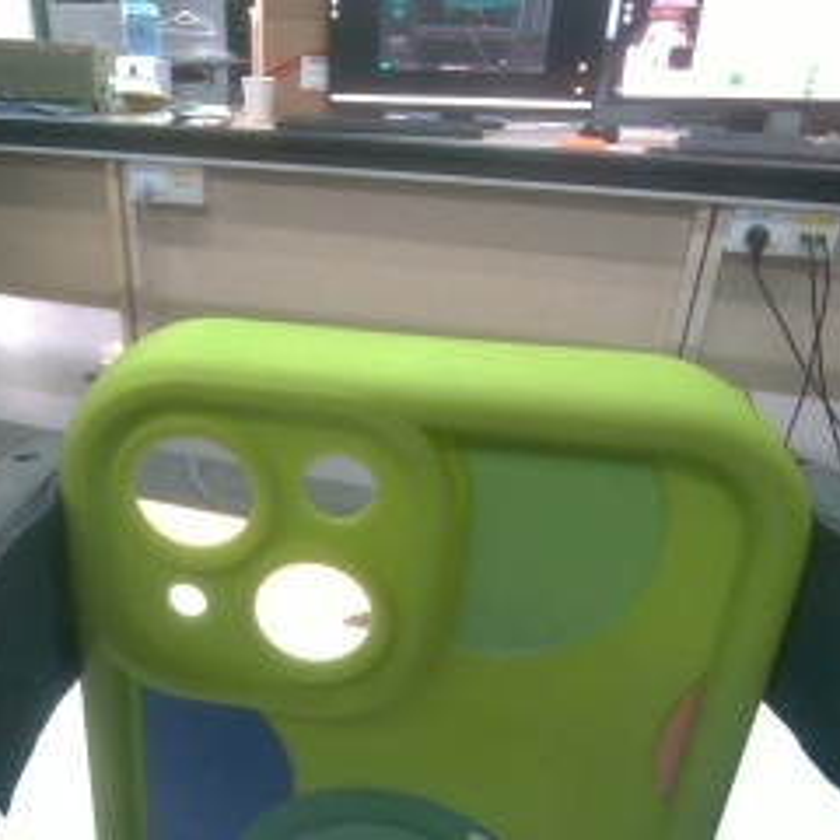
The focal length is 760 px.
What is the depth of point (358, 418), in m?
0.066
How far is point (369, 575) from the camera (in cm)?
7.1
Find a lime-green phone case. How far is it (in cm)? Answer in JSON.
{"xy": [456, 656], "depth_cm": 7.3}
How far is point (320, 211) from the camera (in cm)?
155.0
